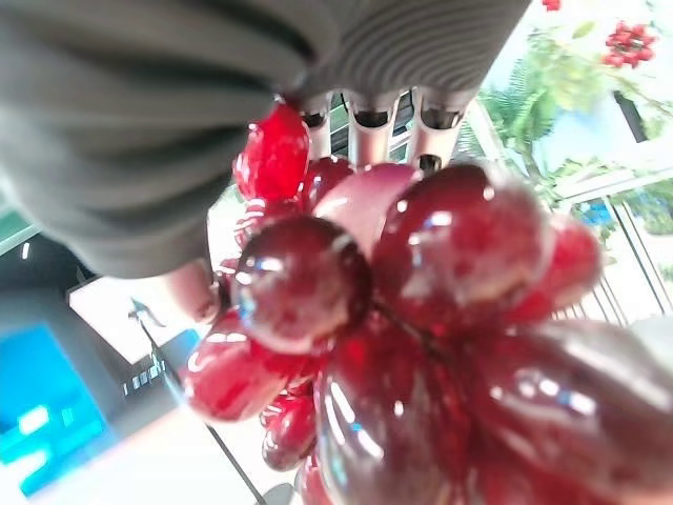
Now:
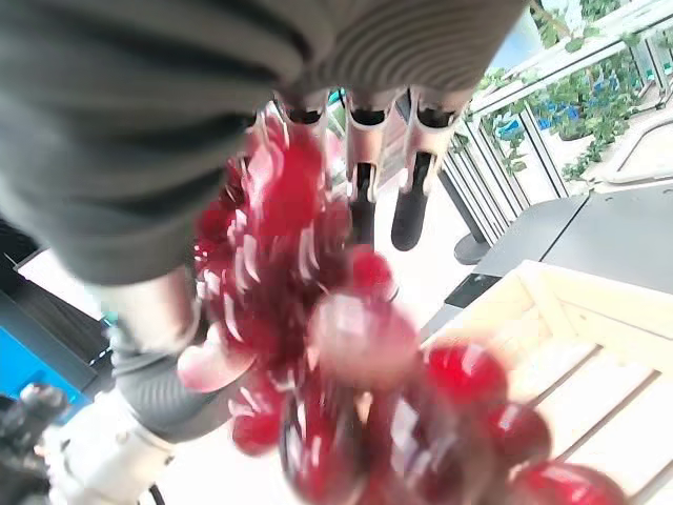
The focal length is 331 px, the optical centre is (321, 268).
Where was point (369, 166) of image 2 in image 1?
moved
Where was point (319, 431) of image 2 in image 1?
moved
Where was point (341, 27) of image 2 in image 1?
on the gripper
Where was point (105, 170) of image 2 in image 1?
on the gripper
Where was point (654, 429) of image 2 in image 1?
out of view
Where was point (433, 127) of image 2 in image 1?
on the gripper
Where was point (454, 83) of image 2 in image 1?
on the gripper
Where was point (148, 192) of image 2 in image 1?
on the gripper
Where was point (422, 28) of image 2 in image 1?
on the gripper
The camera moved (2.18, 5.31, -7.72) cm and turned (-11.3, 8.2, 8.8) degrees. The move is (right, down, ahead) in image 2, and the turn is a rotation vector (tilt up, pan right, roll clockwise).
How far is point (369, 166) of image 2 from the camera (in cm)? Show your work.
In image 1: it moved, so can't triangulate
Depth ≈ 16.6 cm
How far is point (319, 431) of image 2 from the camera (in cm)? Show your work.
In image 1: it moved, so can't triangulate
Depth ≈ 7.0 cm
